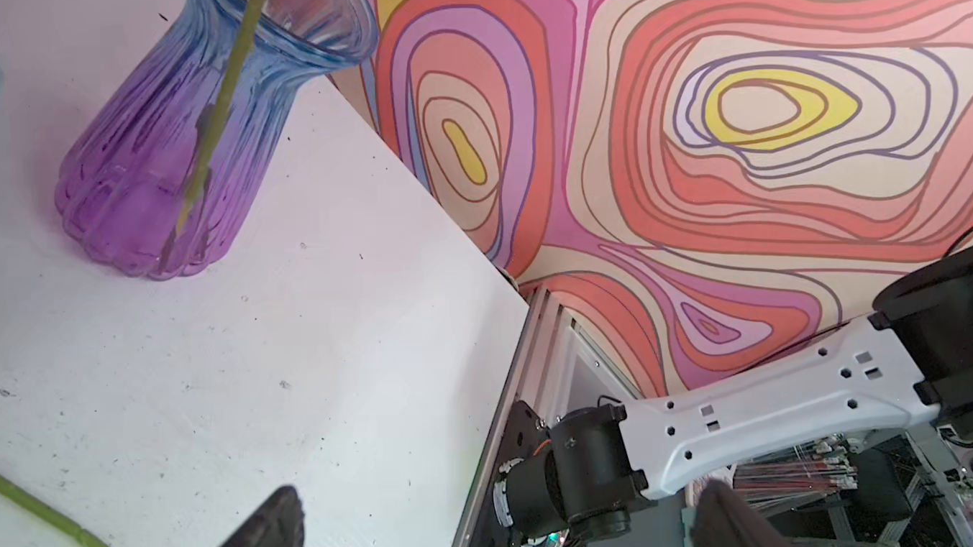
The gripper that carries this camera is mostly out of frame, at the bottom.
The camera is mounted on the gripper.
Straight-line range from the fingertips to the vase seen at <124, 171>: thirty centimetres.
